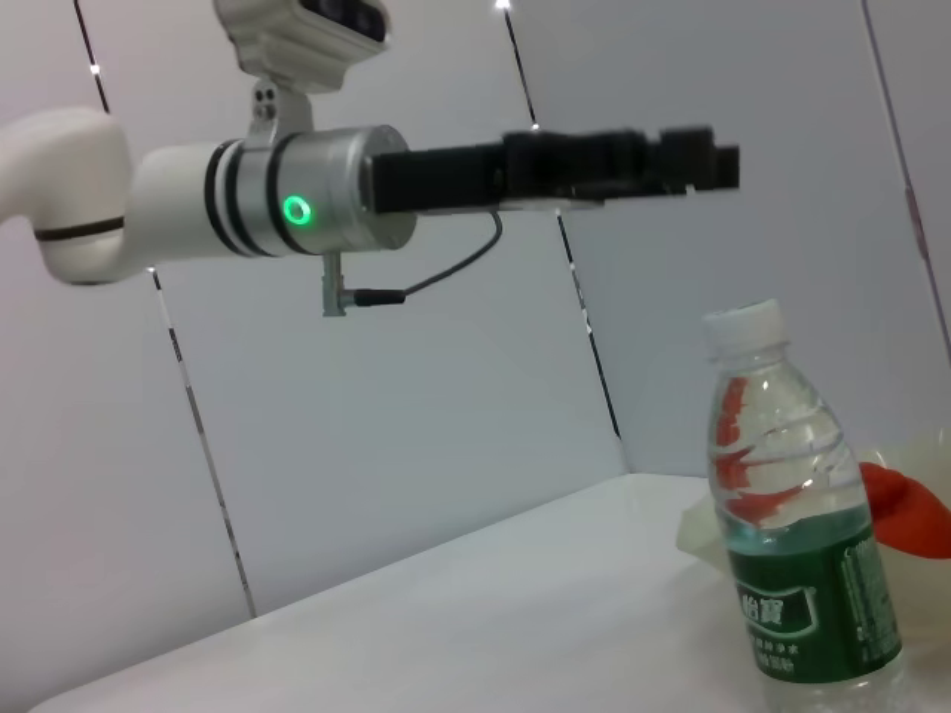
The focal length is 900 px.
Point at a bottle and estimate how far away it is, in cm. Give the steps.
Pixel: (797, 548)
Edges: (721, 532), (867, 497)
Apparent span = √((867 - 721)² + (532 - 497)²) = 150 px
Physical span ≈ 5.8 cm
Depth = focal length × physical span / apparent span = 900 × 5.8 / 150 = 34.8 cm
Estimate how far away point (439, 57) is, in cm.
89.2
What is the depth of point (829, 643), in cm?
35.2
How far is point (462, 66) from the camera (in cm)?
90.1
